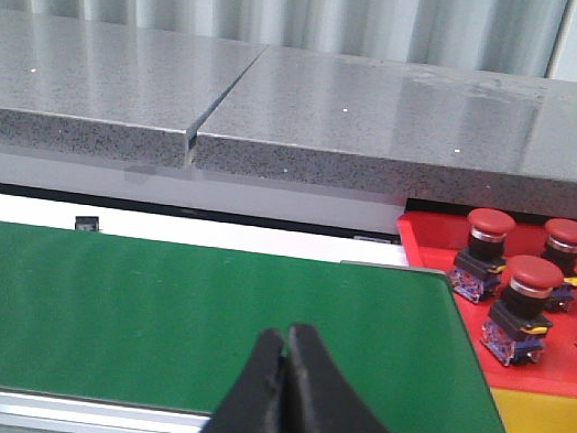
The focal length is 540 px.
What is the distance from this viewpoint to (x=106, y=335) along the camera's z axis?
28.8cm

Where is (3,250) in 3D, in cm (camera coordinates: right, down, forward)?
(-18.2, 2.2, 34.9)

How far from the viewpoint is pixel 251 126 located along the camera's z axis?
22.00 inches

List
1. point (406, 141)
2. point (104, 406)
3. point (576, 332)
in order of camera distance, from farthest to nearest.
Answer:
1. point (406, 141)
2. point (576, 332)
3. point (104, 406)

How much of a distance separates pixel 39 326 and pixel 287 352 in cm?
23.3

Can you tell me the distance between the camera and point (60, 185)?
56.8 centimetres

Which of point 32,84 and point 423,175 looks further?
point 32,84

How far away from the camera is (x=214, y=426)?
0.076 meters

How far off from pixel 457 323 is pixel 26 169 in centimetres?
45.1

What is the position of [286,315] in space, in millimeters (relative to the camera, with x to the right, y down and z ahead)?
(-1, 59, 320)

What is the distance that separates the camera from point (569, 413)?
0.339m

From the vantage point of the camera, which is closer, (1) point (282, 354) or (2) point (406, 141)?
(1) point (282, 354)

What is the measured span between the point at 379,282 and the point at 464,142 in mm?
289

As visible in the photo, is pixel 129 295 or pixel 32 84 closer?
pixel 129 295

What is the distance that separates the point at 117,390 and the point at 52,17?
0.995m

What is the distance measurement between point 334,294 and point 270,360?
0.828 feet

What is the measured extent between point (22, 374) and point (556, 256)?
0.403 metres

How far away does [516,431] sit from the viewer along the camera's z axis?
13.46 inches

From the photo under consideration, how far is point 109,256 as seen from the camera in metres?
0.357

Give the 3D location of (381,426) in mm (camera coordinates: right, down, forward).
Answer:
(13, 30, 77)

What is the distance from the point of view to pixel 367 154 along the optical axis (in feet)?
1.698

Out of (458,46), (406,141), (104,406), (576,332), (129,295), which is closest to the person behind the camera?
(104,406)

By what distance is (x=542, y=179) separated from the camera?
1.685ft
